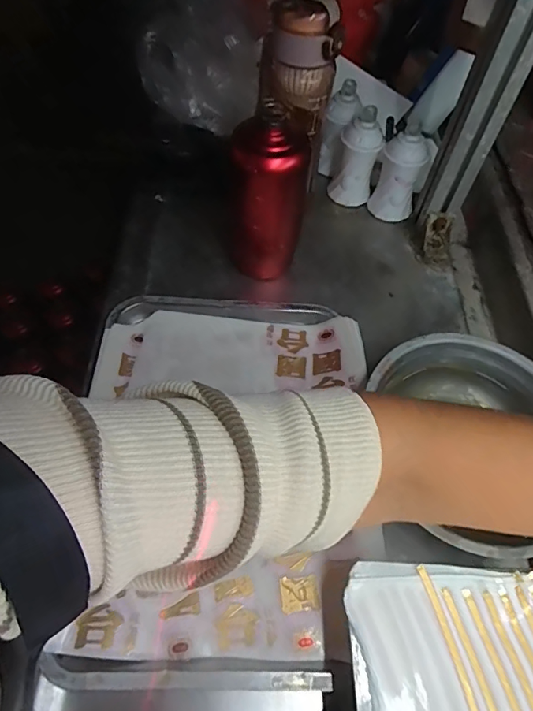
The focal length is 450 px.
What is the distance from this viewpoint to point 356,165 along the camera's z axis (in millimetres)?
579

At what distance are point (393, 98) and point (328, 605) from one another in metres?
0.69

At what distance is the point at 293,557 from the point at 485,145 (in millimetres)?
463

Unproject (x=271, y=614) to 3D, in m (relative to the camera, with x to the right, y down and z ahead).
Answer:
(0.004, 0.205, 0.355)

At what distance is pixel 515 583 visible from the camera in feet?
1.08

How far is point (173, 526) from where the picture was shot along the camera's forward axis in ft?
0.57

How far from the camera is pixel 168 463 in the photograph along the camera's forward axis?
178 mm

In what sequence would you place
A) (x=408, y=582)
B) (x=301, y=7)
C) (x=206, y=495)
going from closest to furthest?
(x=206, y=495), (x=408, y=582), (x=301, y=7)

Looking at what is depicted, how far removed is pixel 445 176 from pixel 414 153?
0.05m

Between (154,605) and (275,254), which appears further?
(275,254)

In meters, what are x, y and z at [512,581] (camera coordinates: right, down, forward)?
(0.181, 0.166, 0.329)

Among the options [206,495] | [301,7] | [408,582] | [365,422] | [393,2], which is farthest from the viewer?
[393,2]

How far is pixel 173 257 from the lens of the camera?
55.6 cm

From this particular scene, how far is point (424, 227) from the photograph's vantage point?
0.57 meters

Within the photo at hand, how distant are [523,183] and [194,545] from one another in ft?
2.17

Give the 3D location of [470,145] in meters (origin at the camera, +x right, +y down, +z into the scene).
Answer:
(0.220, -0.227, 0.484)

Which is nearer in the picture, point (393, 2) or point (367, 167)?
point (367, 167)

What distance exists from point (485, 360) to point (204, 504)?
1.186 feet

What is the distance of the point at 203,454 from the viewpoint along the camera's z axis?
0.19 metres

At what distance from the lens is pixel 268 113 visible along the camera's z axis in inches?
16.03

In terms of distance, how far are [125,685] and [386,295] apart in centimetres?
45.7

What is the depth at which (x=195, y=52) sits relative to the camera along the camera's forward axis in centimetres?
60.1
